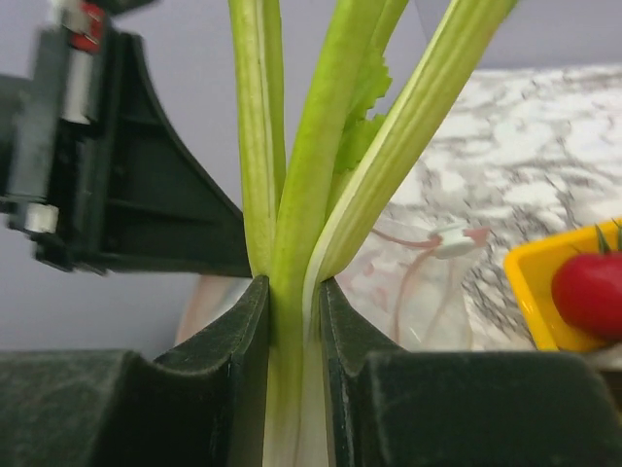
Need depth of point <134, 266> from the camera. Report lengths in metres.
Approximately 0.15 metres.
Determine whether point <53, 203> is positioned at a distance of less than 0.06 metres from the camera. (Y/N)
N
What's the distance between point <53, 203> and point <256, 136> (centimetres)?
Roughly 8 centimetres in a straight line.
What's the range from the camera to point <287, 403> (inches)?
Depth: 5 inches.
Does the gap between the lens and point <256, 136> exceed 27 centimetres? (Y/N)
N
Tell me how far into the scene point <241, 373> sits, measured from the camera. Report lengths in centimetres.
Approximately 8 centimetres.
